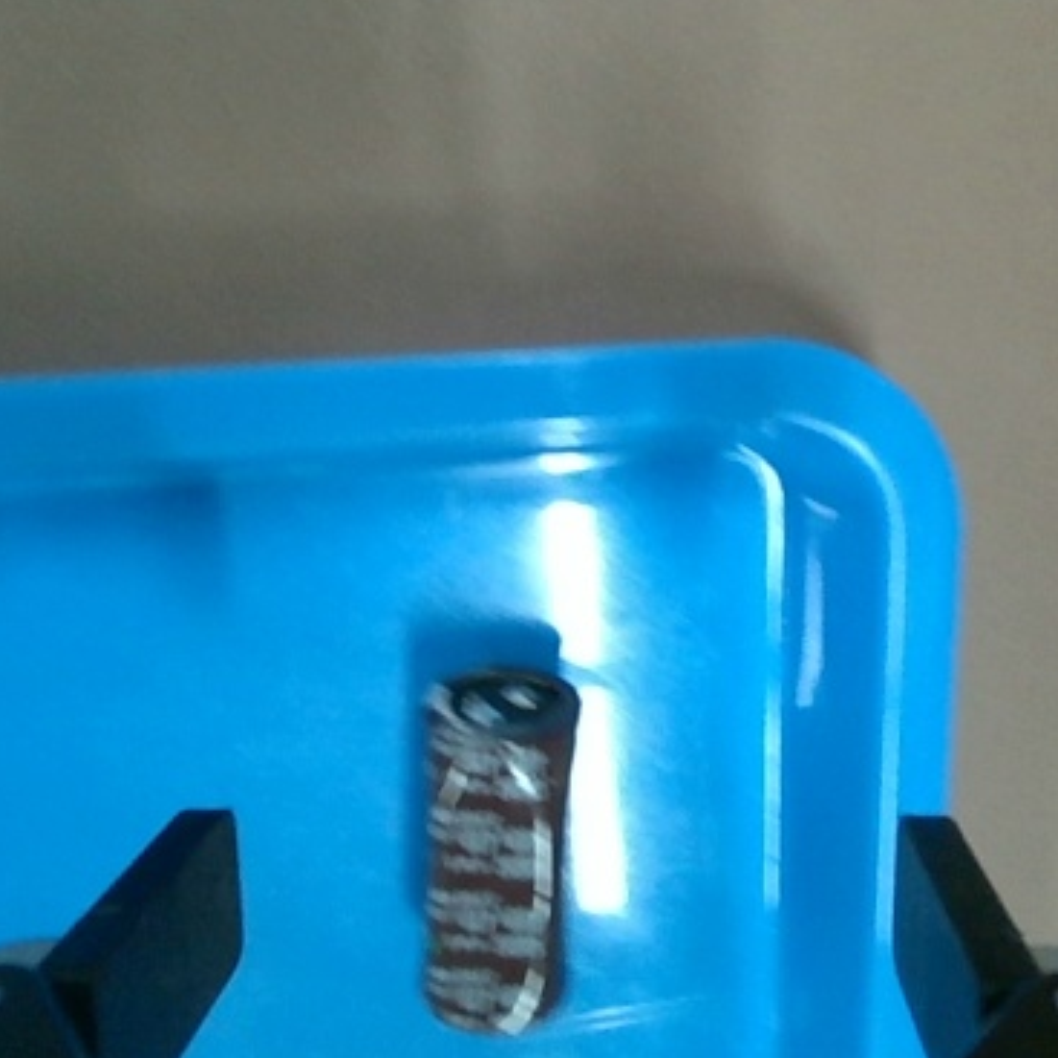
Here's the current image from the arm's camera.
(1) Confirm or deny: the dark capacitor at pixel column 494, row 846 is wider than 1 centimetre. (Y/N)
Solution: Y.
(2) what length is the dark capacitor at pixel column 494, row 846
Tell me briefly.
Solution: I'd say 6.5 centimetres.
